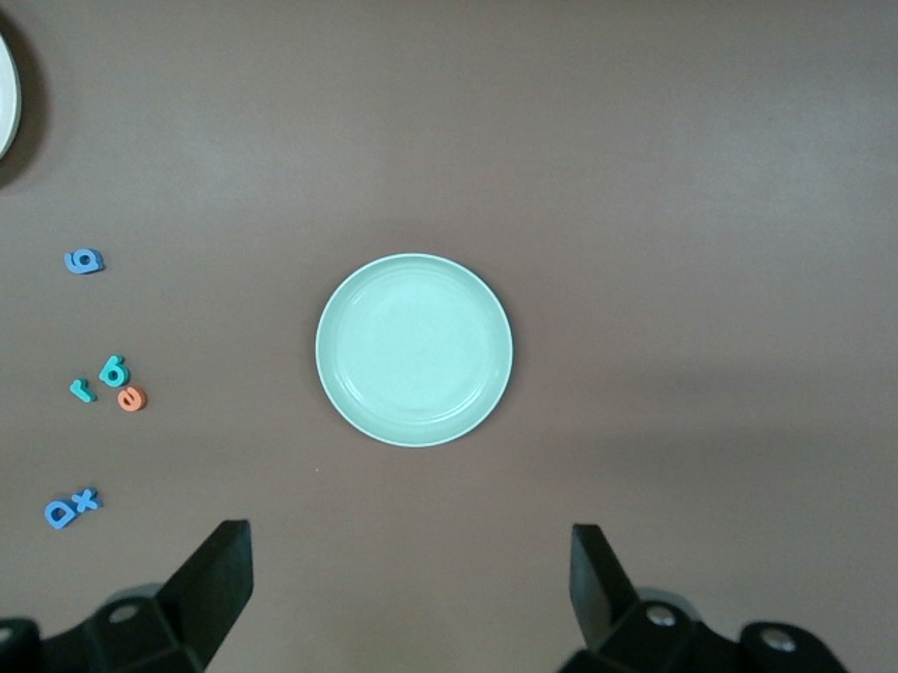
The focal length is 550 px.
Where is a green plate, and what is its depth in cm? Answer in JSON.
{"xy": [413, 344], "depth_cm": 56.8}
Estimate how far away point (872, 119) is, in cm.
52.5
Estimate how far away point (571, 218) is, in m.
0.546
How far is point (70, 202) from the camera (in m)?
0.554
